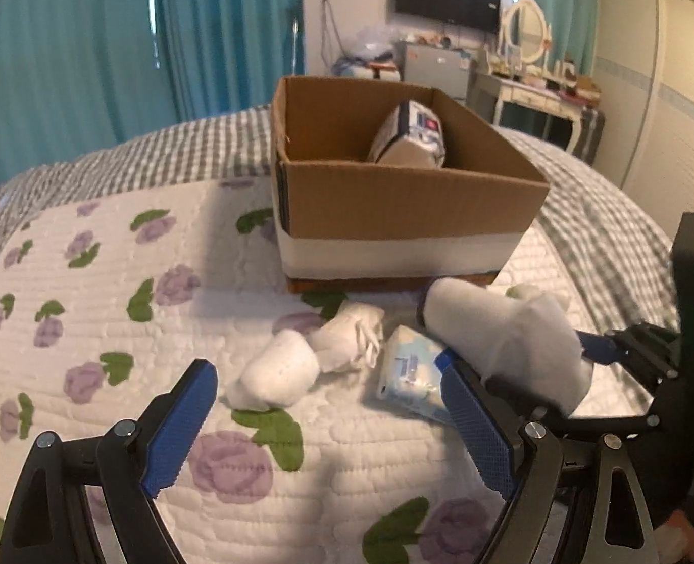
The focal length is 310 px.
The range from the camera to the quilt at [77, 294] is 22.8 centimeters.
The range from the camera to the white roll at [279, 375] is 16.2 centimeters.
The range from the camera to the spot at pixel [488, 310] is 17.4 centimeters.
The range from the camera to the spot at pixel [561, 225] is 30.9 centimeters.
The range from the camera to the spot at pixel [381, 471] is 14.8 centimeters.
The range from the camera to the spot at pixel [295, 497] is 13.4 centimeters.
